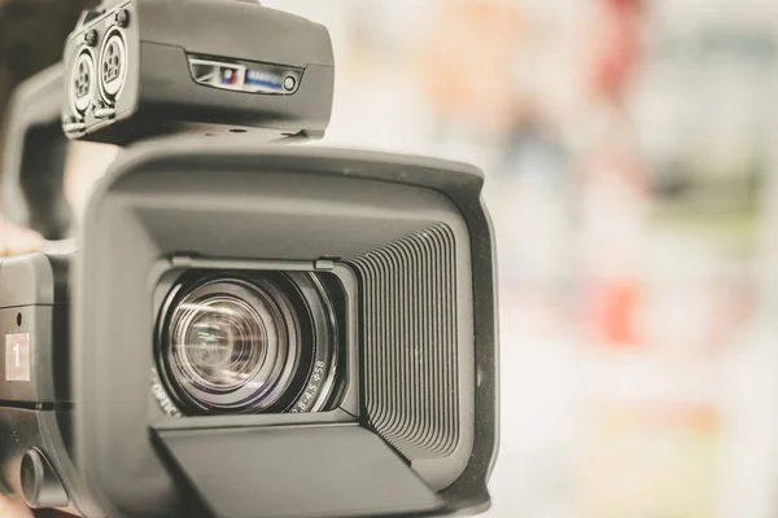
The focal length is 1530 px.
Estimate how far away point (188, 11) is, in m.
0.46
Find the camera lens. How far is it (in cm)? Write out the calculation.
Position in the image: (247, 345)
Edge pixels: (158, 347), (335, 341)
Size in the image = sqrt((335 - 158)^2 + (347 - 341)^2) = 177 px
Physical size ≈ 5.5 cm
Depth = focal length * physical size / size in the image = 1530 * 5.5 / 177 = 47.5 cm
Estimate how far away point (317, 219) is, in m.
0.45
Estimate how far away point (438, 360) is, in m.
0.47
